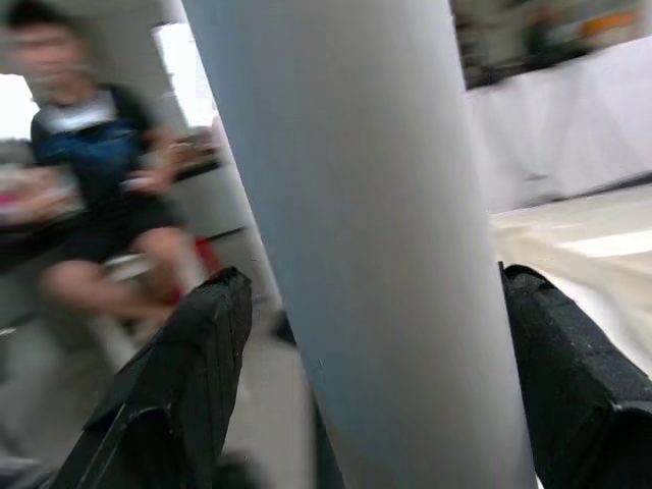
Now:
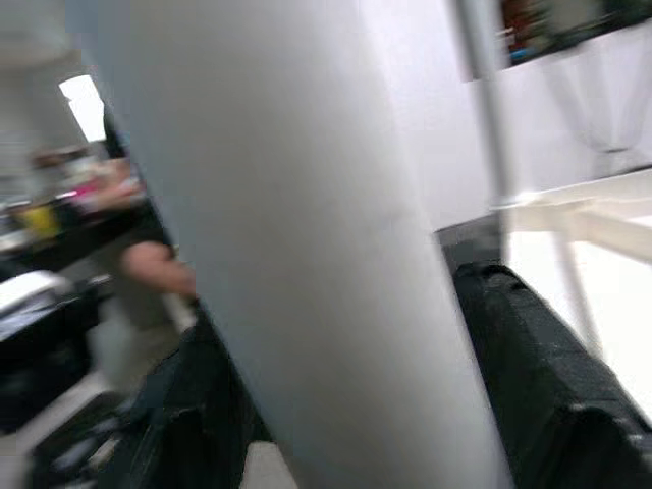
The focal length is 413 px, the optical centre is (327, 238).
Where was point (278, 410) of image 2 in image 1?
on the gripper
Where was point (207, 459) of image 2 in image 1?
on the gripper
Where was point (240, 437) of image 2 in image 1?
on the gripper
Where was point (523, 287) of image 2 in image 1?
on the gripper
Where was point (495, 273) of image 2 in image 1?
on the gripper
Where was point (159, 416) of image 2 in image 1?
on the gripper
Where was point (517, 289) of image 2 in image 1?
on the gripper
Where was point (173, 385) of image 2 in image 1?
on the gripper
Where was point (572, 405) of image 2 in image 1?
on the gripper
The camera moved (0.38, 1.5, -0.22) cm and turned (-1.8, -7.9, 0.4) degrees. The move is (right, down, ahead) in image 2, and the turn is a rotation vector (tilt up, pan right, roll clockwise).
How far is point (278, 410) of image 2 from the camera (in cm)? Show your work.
In image 1: it moves with the camera, so can't triangulate
Depth ≈ 6.2 cm
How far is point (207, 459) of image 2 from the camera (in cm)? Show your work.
In image 1: it moves with the camera, so can't triangulate
Depth ≈ 6.4 cm
